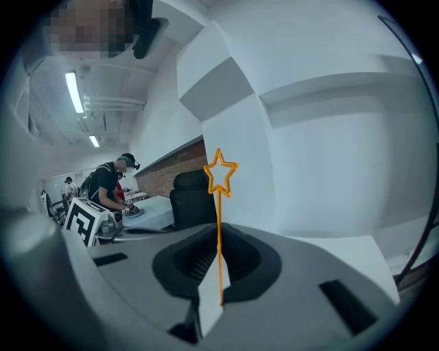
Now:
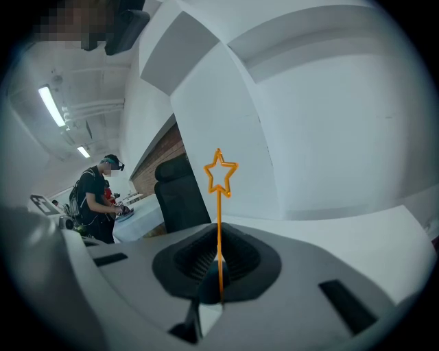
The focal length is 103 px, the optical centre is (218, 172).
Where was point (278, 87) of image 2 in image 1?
[289, 134]
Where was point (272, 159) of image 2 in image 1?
[276, 192]
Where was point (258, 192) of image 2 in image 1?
[263, 212]
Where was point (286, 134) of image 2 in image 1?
[289, 171]
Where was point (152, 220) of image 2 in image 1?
[161, 221]
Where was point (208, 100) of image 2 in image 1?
[237, 139]
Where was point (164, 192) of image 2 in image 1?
[178, 198]
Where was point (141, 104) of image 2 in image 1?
[165, 114]
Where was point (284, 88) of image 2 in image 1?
[294, 136]
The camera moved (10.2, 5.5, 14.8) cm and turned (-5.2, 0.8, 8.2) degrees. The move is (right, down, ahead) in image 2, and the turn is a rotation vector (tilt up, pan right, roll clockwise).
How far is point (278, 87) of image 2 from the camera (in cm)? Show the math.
Same point in image 1: (289, 134)
Lens distortion: too large to triangulate
Estimated depth ≈ 33.6 cm
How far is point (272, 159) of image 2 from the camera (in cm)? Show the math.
Same point in image 1: (276, 192)
Lens distortion: too large to triangulate
Estimated depth ≈ 30.5 cm
